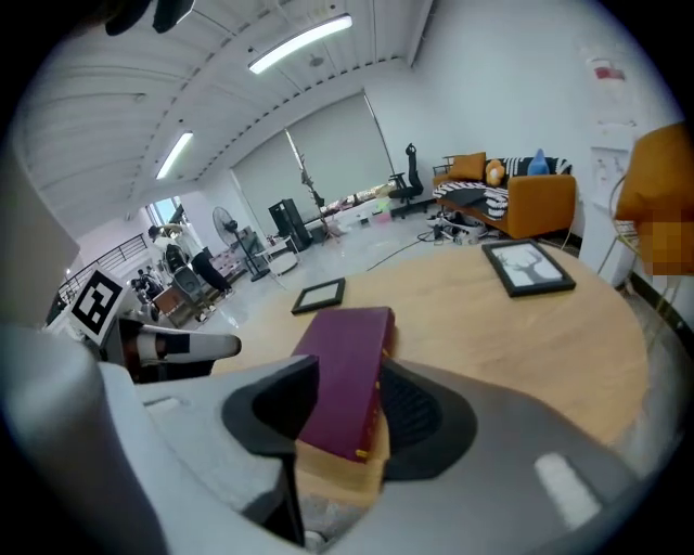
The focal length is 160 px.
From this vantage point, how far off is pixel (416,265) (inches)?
I'd say 17.1 in.
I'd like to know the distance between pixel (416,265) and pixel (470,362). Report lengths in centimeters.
Close to 29.2 cm.
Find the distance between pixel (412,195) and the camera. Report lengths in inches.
96.9 in from the camera.
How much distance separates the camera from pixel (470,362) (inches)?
Its depth is about 7.6 in.
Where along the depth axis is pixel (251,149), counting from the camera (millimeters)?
The depth is 2507 mm.
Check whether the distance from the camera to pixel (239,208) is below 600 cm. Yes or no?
yes
